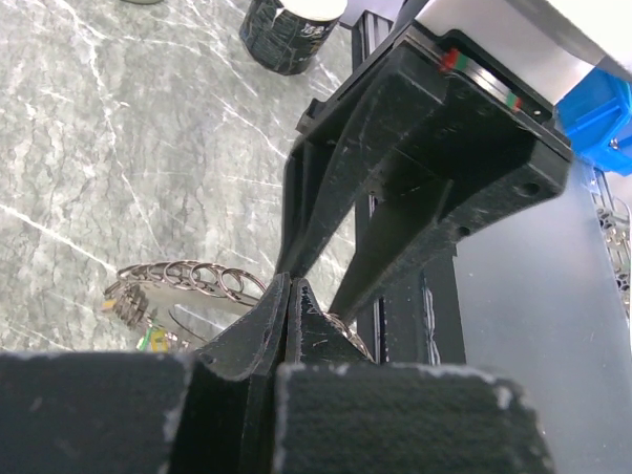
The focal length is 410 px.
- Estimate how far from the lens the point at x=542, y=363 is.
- 0.564 m.
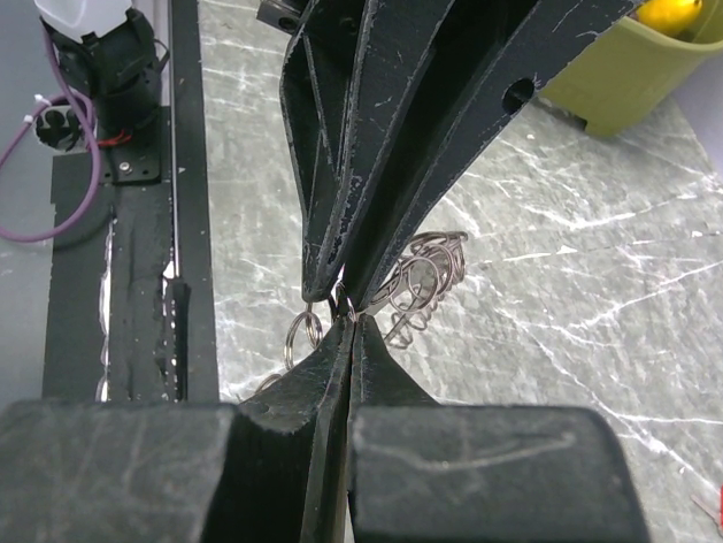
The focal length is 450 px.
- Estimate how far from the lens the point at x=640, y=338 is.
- 0.509 m.
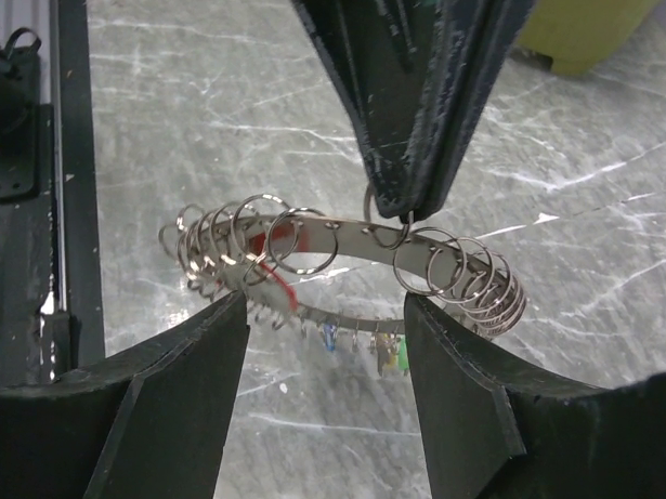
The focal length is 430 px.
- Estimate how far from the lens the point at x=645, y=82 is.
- 0.499 m.
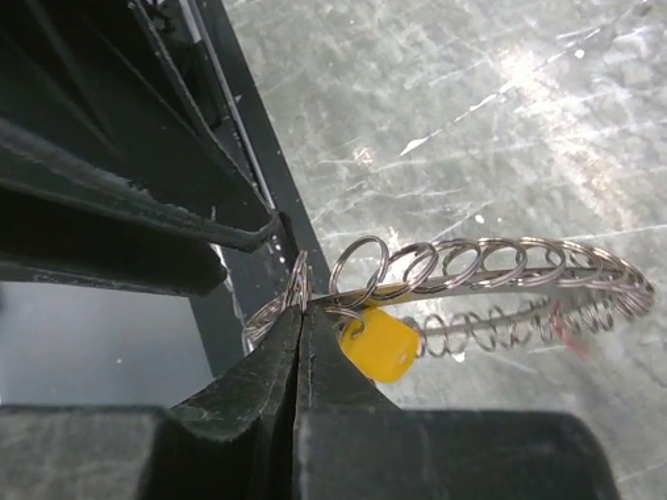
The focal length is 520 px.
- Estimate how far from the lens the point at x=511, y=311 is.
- 0.382 m.
